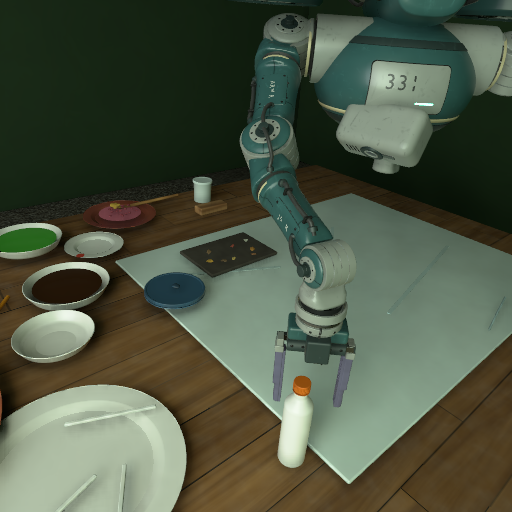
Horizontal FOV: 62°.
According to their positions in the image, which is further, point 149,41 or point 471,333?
point 149,41

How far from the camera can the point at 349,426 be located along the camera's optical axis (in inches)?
31.57

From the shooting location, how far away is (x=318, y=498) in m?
0.688

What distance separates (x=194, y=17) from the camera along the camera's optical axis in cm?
362.1

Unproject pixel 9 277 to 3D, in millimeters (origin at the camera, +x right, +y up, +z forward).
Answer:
(-691, -60, 1191)

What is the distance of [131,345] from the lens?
0.978 m

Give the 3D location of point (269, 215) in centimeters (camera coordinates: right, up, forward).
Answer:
(5.4, 16.2, 169.7)

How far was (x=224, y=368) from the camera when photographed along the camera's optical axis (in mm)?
932

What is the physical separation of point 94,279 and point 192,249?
1.056ft

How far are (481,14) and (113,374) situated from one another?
1.036m

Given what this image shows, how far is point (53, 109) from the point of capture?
3200mm

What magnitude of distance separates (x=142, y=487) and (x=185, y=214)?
111.2 cm

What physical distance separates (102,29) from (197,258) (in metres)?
2.734

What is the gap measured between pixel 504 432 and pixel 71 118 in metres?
3.441

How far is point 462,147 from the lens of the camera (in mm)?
3548

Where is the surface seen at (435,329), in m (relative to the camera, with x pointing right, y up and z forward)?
(0.458, -0.188, 1.085)

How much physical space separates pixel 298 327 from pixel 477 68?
53.3cm

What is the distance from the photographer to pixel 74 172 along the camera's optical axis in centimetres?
349.1

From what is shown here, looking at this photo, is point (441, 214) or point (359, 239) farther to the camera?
point (441, 214)

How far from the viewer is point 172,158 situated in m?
4.037

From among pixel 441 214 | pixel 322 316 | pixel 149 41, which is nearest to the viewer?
pixel 322 316

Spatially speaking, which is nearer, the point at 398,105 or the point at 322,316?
the point at 322,316

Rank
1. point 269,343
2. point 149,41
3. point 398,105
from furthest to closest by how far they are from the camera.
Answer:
point 149,41
point 269,343
point 398,105
